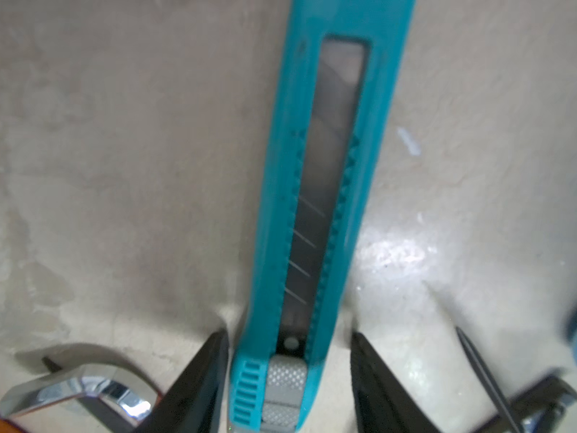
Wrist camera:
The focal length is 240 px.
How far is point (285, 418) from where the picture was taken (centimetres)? ~9.3 cm
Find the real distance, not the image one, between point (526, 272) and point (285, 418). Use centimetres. ~9.8 cm
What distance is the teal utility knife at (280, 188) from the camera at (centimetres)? ~6.5 cm
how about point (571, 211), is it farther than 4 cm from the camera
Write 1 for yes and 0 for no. 1
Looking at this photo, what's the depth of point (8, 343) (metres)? ~0.101 m
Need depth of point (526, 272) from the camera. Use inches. ~3.3 in
